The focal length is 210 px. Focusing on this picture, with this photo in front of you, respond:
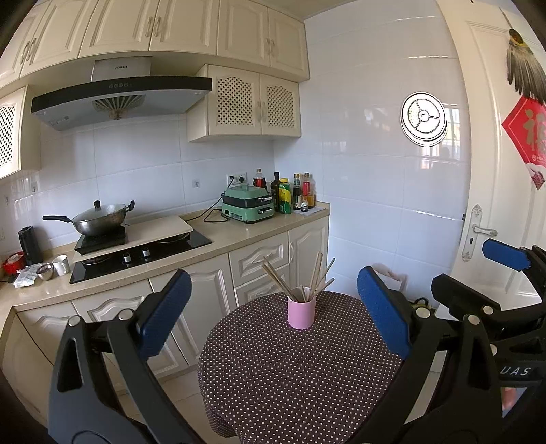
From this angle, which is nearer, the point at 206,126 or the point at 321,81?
the point at 206,126

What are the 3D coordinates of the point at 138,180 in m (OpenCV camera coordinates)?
(-0.847, -0.191, 1.101)

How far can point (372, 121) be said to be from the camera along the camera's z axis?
3.528 ft

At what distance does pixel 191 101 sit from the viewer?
3.165 ft

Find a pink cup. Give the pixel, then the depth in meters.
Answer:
(301, 313), 0.529 meters

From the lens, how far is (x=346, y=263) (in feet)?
4.686

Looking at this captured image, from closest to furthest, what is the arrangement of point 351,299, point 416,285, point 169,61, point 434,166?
point 351,299 < point 169,61 < point 434,166 < point 416,285

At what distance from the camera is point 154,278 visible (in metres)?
0.743

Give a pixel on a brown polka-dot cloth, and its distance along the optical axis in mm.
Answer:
[293, 379], 373 mm

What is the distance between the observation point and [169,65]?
822 millimetres

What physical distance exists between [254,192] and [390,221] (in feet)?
2.746

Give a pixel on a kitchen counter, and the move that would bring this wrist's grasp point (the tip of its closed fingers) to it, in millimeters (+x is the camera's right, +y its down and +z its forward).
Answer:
(239, 236), offset (-181, 92, 937)

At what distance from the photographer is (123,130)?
970 millimetres

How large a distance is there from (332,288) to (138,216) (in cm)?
152.1

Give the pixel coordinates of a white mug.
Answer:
(61, 265)

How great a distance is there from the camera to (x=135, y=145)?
1047 millimetres

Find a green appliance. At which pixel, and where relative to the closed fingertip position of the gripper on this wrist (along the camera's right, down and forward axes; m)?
(248, 205), offset (-0.148, -0.070, 1.065)

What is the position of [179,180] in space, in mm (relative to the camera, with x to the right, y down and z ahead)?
(-631, -204, 1289)

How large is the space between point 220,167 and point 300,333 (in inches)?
49.17

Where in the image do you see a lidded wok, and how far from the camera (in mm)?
(99, 219), 698 mm

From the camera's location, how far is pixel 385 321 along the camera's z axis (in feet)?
0.231

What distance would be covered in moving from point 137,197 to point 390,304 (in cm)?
138.5

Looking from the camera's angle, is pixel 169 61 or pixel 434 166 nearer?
pixel 169 61
